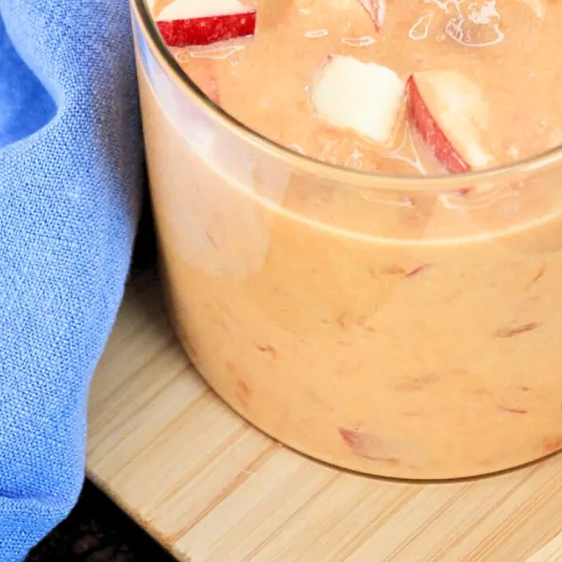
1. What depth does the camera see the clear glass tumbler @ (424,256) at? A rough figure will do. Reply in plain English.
Its depth is about 38 centimetres.
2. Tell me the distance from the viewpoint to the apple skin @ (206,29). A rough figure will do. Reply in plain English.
Depth: 40 centimetres.
